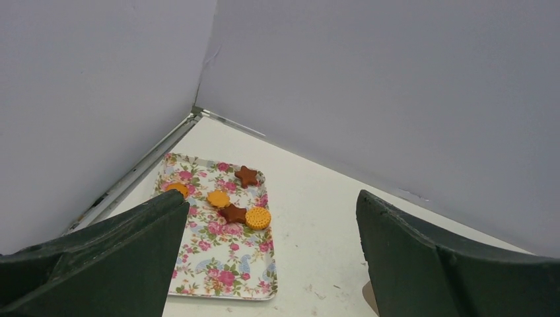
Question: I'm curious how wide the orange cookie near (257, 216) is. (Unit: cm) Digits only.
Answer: 4.6

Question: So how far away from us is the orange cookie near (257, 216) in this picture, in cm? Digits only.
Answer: 52.6

